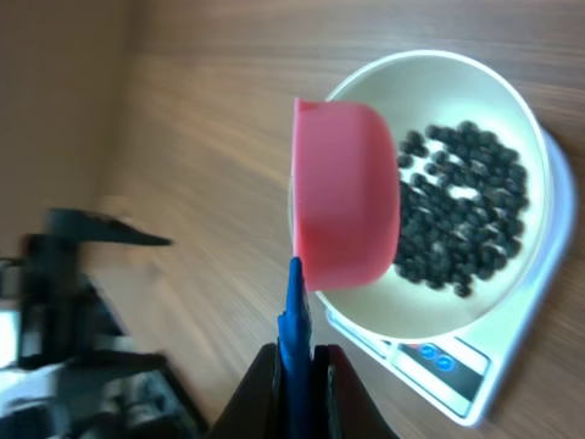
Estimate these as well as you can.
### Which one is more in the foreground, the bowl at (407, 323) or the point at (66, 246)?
the bowl at (407, 323)

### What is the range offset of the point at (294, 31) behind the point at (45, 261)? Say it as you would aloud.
sixteen centimetres

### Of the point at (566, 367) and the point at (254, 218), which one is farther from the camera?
the point at (254, 218)

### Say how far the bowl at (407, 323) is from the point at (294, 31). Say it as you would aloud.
thirty-five centimetres

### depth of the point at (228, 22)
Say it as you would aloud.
fifty-five centimetres

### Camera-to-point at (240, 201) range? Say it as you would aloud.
fifty-one centimetres

